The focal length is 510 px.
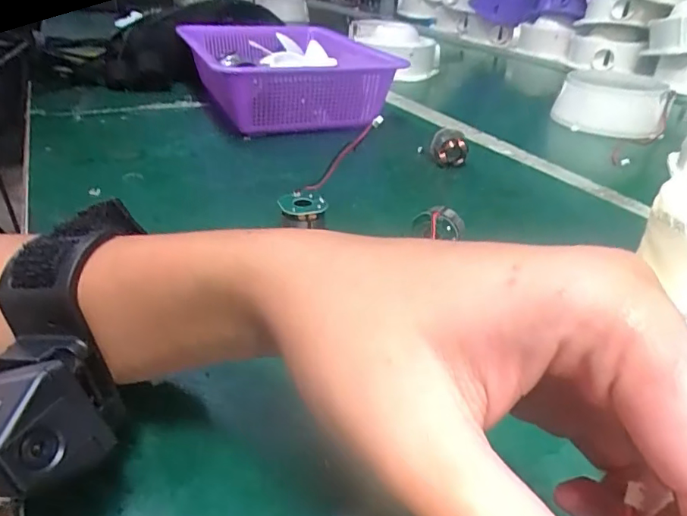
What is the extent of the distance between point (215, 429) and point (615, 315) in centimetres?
16.5

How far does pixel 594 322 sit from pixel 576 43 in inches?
35.49

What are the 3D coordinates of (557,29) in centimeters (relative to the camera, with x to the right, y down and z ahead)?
(37.0, -39.5, 89.0)

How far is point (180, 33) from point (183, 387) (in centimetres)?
55.3

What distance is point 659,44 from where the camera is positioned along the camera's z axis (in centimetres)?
75.1

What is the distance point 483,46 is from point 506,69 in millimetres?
81

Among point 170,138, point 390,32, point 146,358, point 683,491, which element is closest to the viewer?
point 683,491

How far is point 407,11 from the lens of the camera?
1279mm

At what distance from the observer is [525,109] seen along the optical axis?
1.100 m

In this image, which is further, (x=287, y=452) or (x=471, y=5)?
(x=471, y=5)

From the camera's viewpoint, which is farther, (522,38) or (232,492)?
(522,38)

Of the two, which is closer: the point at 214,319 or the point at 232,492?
the point at 214,319

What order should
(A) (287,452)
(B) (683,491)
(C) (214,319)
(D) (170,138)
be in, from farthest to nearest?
(D) (170,138)
(A) (287,452)
(C) (214,319)
(B) (683,491)

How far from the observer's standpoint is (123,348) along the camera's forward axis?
17.0cm

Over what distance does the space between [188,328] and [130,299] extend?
2.3cm

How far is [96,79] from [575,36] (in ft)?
2.431

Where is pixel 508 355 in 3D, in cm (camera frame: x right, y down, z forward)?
(3.0, 1.8, 9.4)

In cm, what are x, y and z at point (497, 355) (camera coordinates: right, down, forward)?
(2.8, 1.8, 9.5)

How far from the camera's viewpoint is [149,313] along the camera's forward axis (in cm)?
16.0

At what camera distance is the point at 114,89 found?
0.660 m

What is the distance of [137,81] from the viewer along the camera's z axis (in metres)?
0.662

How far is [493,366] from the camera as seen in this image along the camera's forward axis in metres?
0.095

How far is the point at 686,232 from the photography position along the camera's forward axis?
255 millimetres
